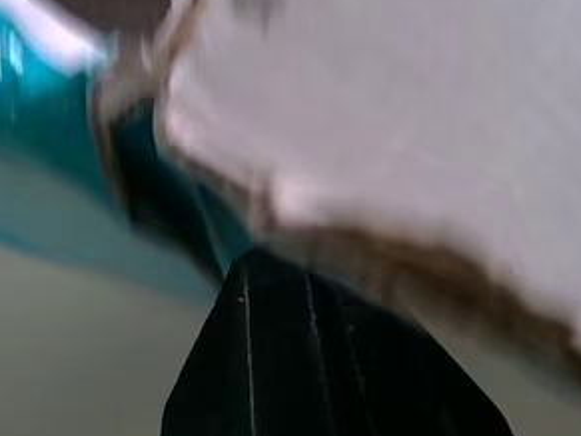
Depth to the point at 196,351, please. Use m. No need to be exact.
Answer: 0.07
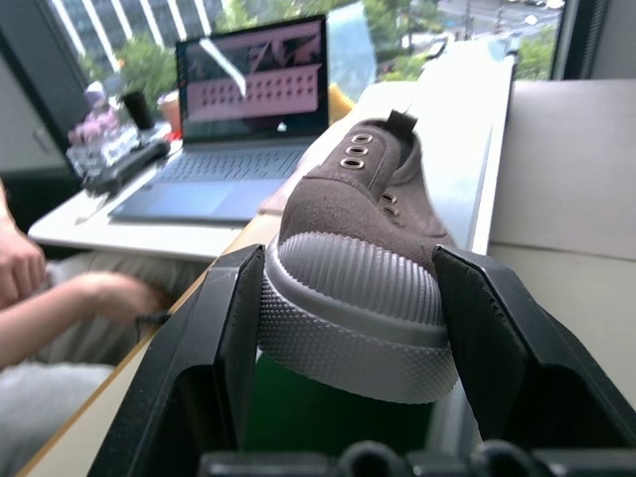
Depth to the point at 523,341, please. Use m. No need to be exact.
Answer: 0.06
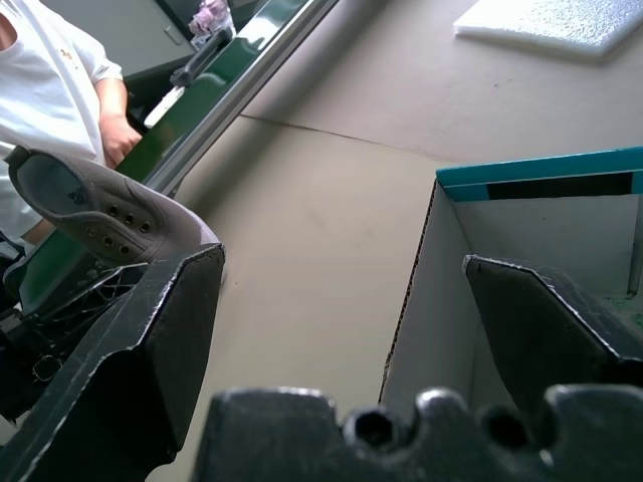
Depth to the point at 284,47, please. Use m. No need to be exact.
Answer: 0.40
